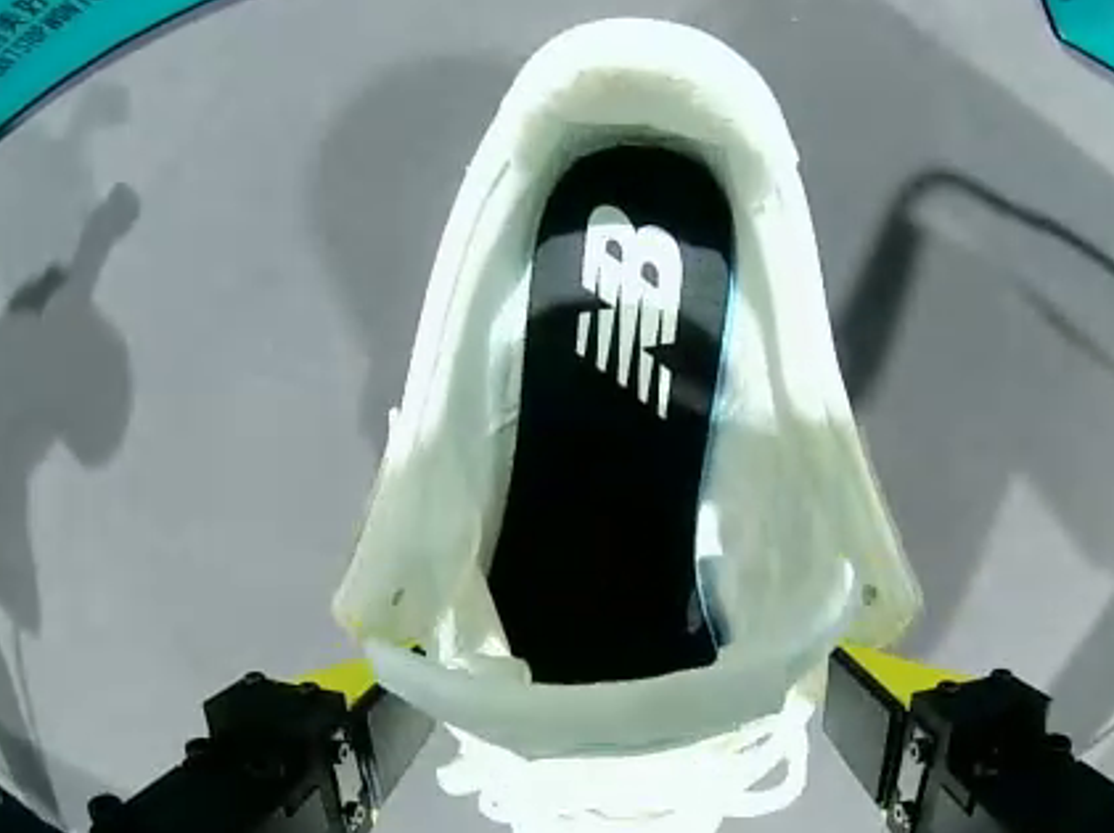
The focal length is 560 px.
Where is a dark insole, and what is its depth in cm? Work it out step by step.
Position in the image: (612, 427)
Edges: (520, 412), (710, 419)
Span in pixels = √((710 - 520)² + (419 - 412)²) = 190 px
True span ≈ 5.4 cm
Distance from the camera = focal length × true span / span in pixels = 560 × 5.4 / 190 = 15.9 cm
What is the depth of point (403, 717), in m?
0.093
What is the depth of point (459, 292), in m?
0.115
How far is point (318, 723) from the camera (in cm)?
6.7
